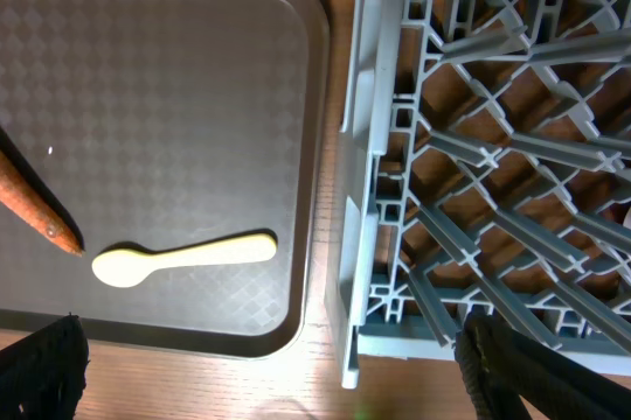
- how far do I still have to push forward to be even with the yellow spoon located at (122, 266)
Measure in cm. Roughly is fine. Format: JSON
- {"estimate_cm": 20}
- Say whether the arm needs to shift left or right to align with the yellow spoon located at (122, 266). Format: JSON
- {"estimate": "left"}
